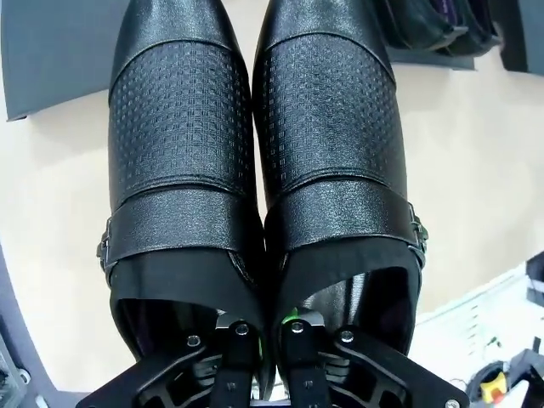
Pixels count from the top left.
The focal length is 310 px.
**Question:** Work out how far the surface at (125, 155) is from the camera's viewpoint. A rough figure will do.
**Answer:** Approx. 0.12 m.

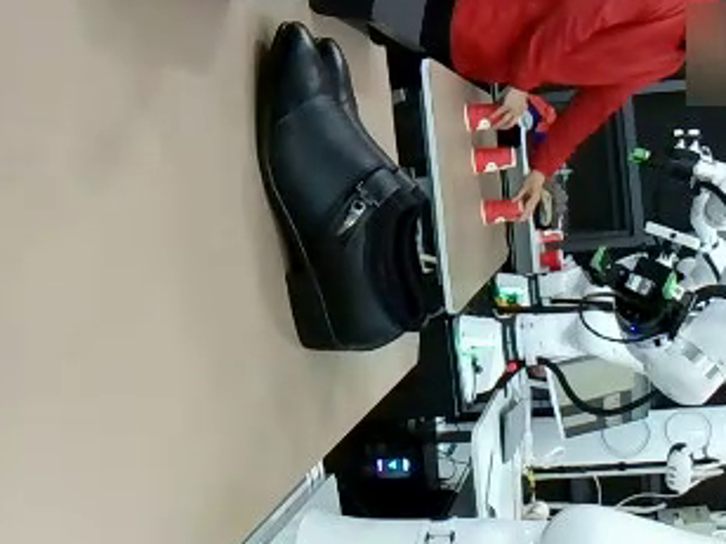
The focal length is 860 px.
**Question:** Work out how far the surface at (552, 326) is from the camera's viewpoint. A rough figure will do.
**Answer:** Approx. 2.05 m.

